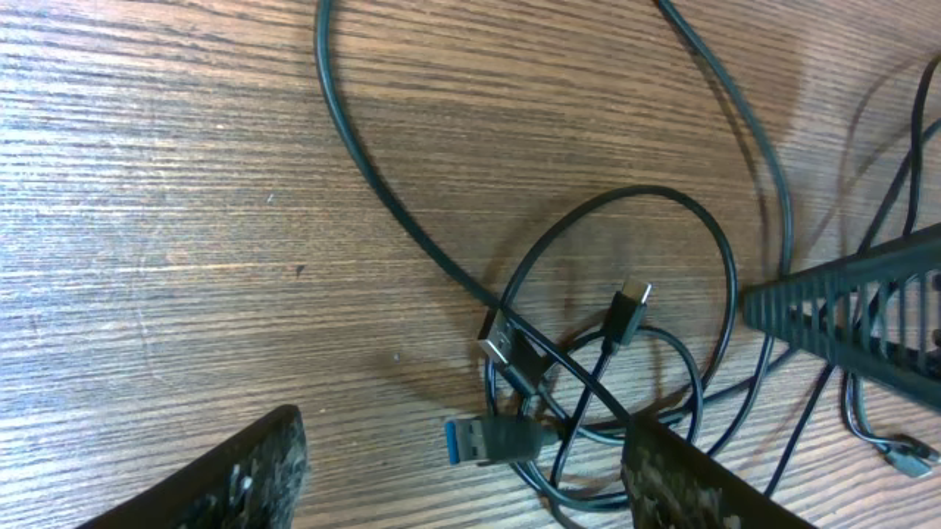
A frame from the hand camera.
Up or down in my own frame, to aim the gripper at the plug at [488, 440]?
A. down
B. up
A
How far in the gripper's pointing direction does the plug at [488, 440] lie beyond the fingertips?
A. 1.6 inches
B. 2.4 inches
A
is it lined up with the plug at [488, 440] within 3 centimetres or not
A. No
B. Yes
A
